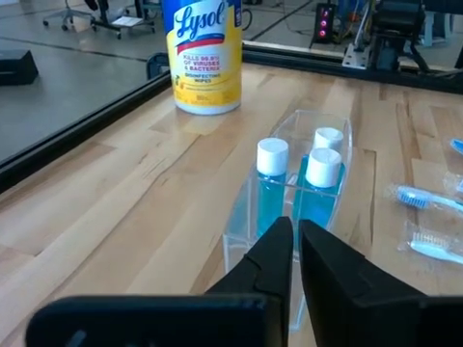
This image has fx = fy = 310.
Question: If we only count the gripper's forward direction, how far is the yellow Lysol canister from the fingertips?
Options: 57.4 centimeters | 21.1 centimeters | 34.8 centimeters
Answer: 34.8 centimeters

Question: State the up/down offset of the yellow Lysol canister from the gripper's pointing line in the gripper's own frame.
Options: up by 6.8 centimeters | down by 6.8 centimeters
Answer: up by 6.8 centimeters

Question: Right or left: which way to slide the gripper toward the yellow Lysol canister?
Options: left | right
Answer: left

